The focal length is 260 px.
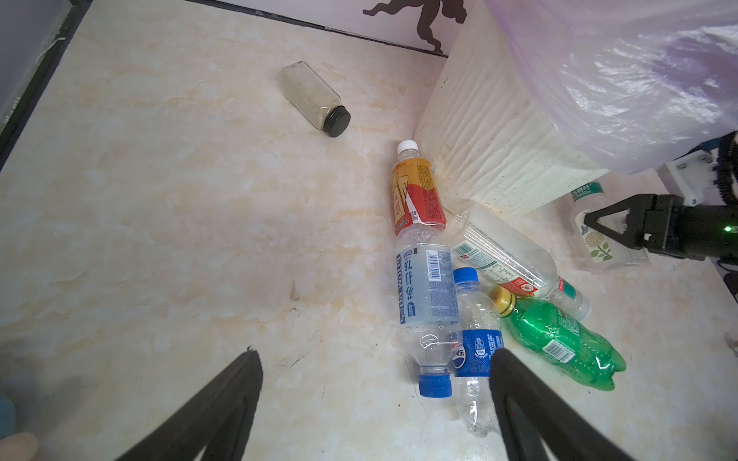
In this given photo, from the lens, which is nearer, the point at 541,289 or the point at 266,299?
the point at 266,299

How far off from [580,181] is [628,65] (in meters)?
0.125

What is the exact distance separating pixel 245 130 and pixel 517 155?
1.095 feet

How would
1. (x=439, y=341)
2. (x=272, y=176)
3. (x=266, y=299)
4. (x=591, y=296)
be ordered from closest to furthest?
1. (x=439, y=341)
2. (x=266, y=299)
3. (x=272, y=176)
4. (x=591, y=296)

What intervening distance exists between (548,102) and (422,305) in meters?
0.195

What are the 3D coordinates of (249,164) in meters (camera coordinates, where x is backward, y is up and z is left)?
(-0.330, 0.070, 0.156)

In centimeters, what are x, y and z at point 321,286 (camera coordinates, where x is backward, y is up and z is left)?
(-29.4, -6.9, 5.7)

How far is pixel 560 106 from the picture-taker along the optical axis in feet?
0.633

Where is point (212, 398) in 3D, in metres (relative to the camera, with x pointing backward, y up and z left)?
(-0.075, -0.048, 0.047)

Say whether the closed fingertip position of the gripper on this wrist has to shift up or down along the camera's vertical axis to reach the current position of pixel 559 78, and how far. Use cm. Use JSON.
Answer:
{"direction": "up", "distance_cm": 14.7}

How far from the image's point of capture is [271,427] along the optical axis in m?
0.235

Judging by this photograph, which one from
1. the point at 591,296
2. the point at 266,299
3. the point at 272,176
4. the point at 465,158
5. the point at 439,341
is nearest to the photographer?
the point at 439,341

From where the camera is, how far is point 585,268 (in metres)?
0.407

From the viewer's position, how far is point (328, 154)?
14.44 inches

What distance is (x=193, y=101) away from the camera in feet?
1.129

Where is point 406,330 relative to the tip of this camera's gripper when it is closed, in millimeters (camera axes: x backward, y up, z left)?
(-172, -54, -36)

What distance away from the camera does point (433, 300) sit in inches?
10.35

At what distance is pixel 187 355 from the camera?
23.9 centimetres

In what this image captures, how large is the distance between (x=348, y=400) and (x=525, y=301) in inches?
8.99

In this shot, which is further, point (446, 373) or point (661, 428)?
point (661, 428)

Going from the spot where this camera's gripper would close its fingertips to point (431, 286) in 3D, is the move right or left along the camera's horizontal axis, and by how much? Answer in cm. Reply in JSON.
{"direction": "right", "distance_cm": 6.2}

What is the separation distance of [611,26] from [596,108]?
0.150ft

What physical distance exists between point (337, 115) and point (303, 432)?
341mm

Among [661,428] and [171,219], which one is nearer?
[171,219]

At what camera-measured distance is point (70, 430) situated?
0.202 m

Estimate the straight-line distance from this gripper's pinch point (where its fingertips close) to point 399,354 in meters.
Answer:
0.214

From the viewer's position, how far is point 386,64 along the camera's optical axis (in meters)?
0.482
